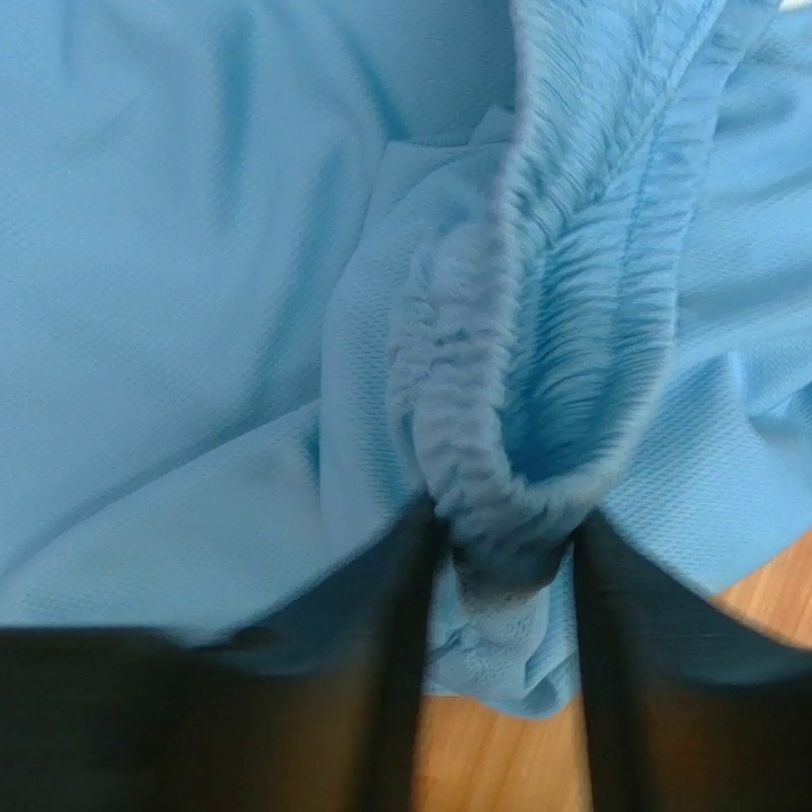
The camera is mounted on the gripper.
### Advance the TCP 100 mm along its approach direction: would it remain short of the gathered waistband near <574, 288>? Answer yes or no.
no

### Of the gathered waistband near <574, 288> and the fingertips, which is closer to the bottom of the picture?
the fingertips

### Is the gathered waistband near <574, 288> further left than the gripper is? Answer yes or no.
no

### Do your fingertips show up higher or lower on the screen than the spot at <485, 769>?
higher

